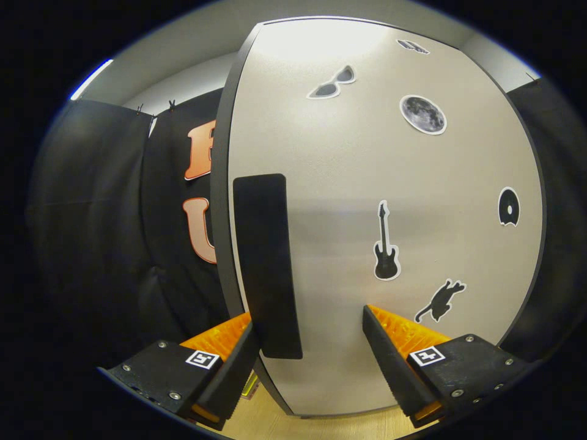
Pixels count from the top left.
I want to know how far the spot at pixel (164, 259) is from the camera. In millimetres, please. 770 mm.
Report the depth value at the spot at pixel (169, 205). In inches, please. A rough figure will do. 30 in, roughly.
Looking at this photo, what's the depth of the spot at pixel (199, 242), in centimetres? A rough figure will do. 76 cm.
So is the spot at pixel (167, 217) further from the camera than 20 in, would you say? yes
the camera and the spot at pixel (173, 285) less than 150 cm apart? yes
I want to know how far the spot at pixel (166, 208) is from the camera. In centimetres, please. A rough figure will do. It's 77 cm away.
